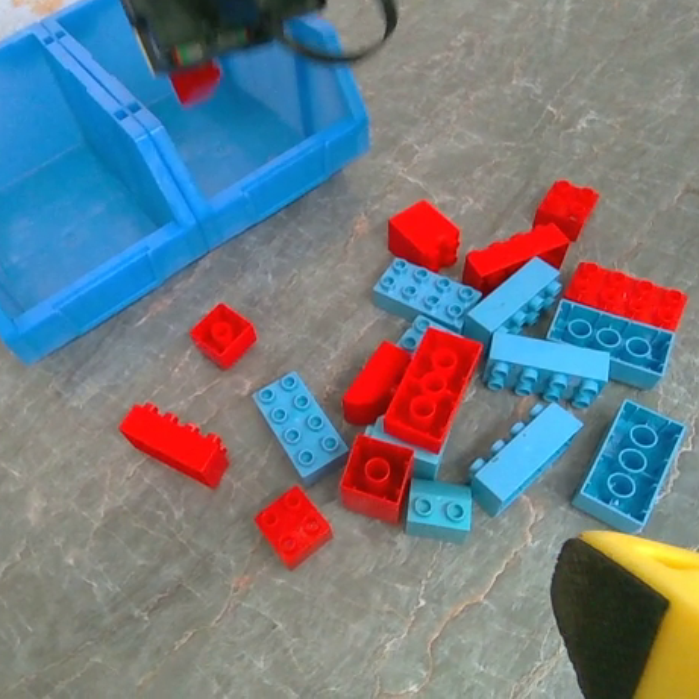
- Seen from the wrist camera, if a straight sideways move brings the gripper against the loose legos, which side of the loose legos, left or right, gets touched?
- Left
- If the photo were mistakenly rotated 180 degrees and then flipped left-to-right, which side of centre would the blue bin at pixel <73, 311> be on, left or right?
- Left
